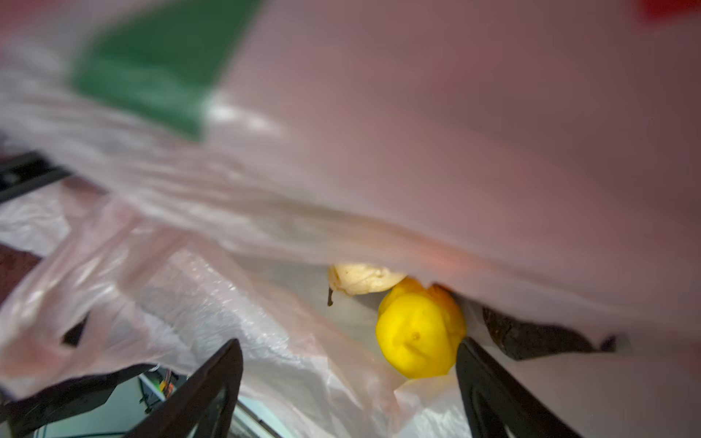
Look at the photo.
> Tell me how far into the scene the spot at (152, 382) sits, measured from the camera.
Approximately 37.8 cm.
> Tell me how far into the scene the spot at (123, 415) sits, measured from the camera.
Approximately 39.4 cm.
> Tell me how far into the scene the spot at (634, 410) sits, measured from the camera.
Approximately 16.7 cm.
> Tell me how far into the scene the spot at (252, 410) sits, measured from the camera.
Approximately 29.9 cm.
> Tell me how far into the scene the spot at (232, 398) sits, measured from the camera.
Approximately 8.8 cm.
> Tell me how far into the scene the spot at (203, 379) sits, measured from the camera.
Approximately 7.3 cm.
> Could you estimate how far the spot at (254, 414) is from the camera?
Approximately 29.8 cm.
